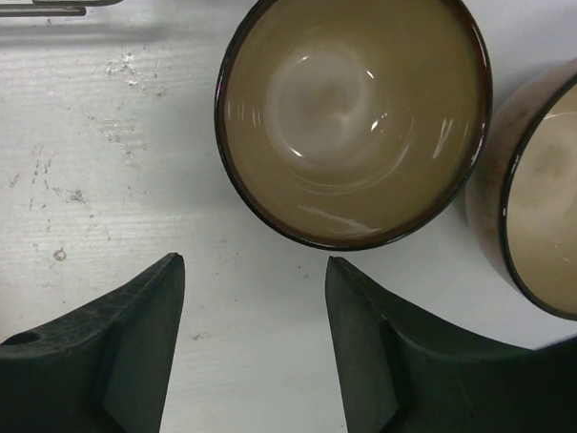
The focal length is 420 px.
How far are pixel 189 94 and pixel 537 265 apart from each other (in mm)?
208

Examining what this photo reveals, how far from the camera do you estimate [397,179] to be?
19.9 cm

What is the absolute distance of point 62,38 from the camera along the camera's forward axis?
181 mm

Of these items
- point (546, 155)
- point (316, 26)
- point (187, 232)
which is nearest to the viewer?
point (316, 26)

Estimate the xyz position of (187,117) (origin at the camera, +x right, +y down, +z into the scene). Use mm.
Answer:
(-51, -49, 204)

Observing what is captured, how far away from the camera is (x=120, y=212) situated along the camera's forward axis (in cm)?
21.1

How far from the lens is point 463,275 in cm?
27.1

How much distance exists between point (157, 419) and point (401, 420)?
0.070 metres

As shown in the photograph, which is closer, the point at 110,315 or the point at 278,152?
the point at 110,315

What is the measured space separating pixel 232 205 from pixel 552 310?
166mm

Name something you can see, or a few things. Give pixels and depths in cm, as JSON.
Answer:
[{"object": "dark brown bowl", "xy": [352, 107], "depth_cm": 21.1}]

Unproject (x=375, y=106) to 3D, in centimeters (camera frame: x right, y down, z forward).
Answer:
(4.3, -5.5, 20.8)

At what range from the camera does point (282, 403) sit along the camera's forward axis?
0.272 meters

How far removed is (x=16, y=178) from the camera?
0.194 m

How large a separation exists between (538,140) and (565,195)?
0.038 metres

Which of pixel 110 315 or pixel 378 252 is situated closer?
pixel 110 315

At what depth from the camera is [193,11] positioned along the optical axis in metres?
0.190

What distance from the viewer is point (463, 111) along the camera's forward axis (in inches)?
7.00
